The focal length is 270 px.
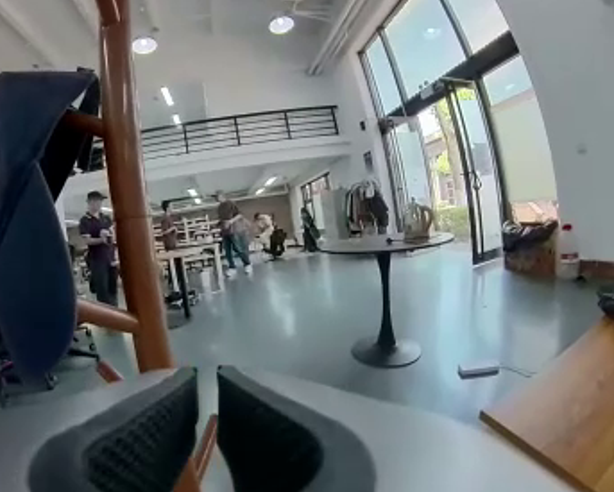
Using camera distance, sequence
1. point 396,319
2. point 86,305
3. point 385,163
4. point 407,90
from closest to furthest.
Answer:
1. point 86,305
2. point 396,319
3. point 407,90
4. point 385,163

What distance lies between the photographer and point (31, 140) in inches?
4.60

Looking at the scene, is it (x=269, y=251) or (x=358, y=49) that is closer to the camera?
(x=358, y=49)

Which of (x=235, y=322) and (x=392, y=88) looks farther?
(x=392, y=88)

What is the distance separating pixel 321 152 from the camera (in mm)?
6622

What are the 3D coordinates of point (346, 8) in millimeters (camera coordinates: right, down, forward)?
(1132, -4497, 4419)

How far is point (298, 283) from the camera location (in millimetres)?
4273

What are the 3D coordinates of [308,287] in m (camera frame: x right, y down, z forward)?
(0.037, 0.596, 4.043)

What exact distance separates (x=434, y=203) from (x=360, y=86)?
2.88 m

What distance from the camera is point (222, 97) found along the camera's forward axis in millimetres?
6077

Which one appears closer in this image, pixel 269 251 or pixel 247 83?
pixel 247 83

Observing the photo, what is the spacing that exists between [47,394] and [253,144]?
20.422 ft

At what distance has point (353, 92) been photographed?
5.88m

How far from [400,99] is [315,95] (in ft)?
8.06

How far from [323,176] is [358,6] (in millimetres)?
4629

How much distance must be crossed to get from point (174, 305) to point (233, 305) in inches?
32.88

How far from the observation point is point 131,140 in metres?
0.19

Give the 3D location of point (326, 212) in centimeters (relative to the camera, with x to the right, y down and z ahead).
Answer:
(52.8, -88.1, 730.8)

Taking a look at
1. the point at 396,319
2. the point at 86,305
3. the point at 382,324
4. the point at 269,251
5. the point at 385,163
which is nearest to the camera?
the point at 86,305

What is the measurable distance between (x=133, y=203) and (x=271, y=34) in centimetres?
784.5

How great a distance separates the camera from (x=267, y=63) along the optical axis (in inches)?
245.22

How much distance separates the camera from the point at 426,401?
4.481 feet

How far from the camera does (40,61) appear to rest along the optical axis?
3.76m
